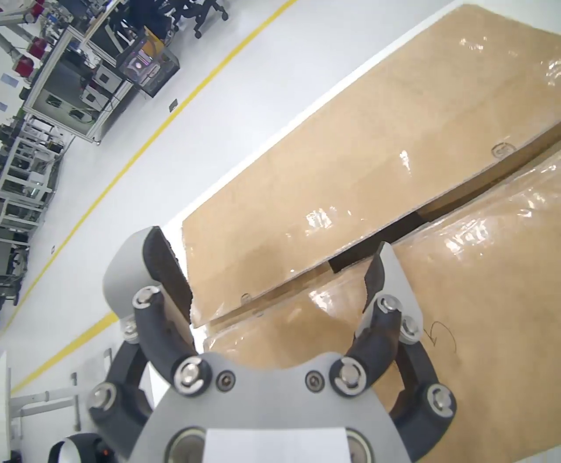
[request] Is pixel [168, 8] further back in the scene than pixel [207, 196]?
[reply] yes
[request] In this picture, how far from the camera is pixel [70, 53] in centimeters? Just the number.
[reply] 220
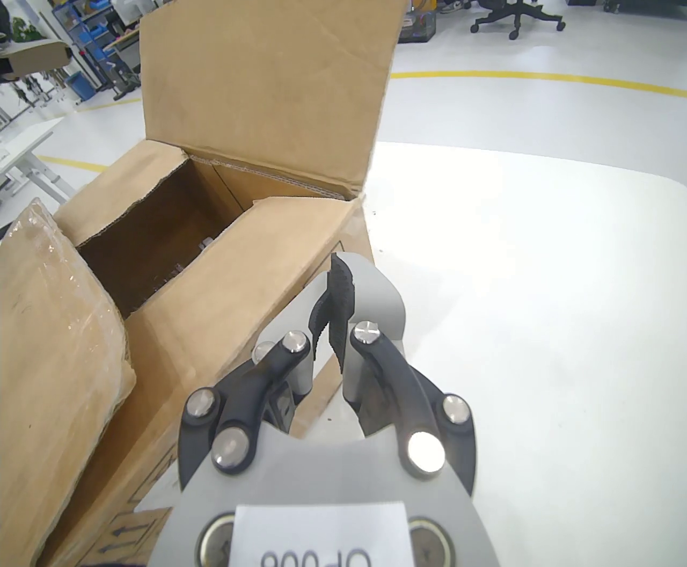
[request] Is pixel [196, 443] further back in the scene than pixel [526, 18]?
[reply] no
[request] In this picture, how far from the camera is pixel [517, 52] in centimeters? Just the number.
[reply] 162
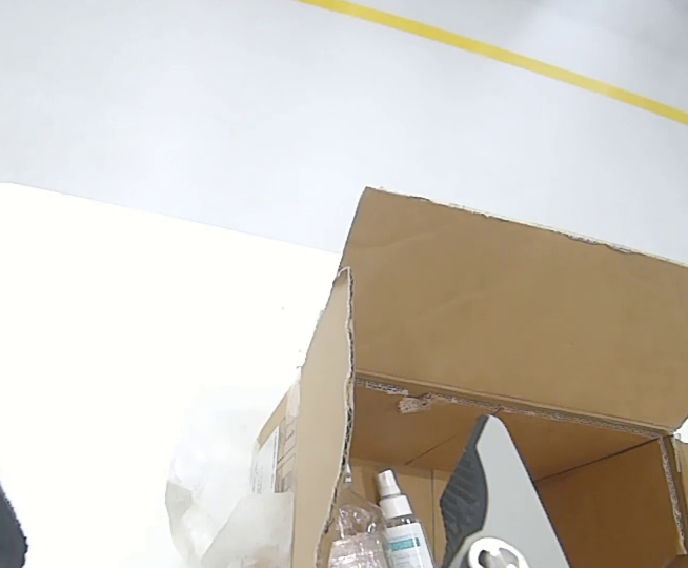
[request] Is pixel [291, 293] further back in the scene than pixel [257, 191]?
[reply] no
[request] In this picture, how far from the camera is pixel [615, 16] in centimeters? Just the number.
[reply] 296
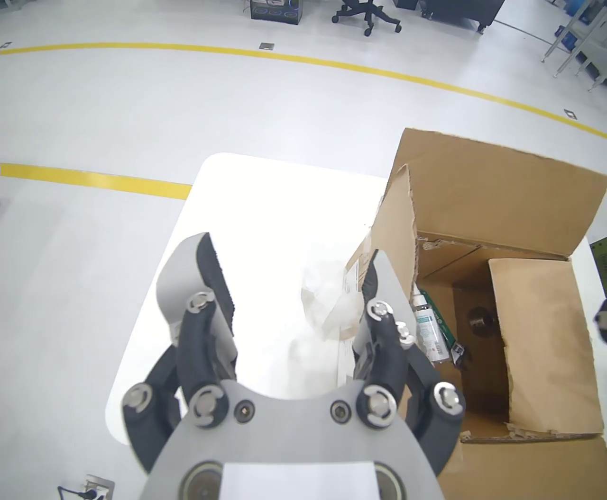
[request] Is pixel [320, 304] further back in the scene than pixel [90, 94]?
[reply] no
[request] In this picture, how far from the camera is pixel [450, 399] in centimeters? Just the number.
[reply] 8
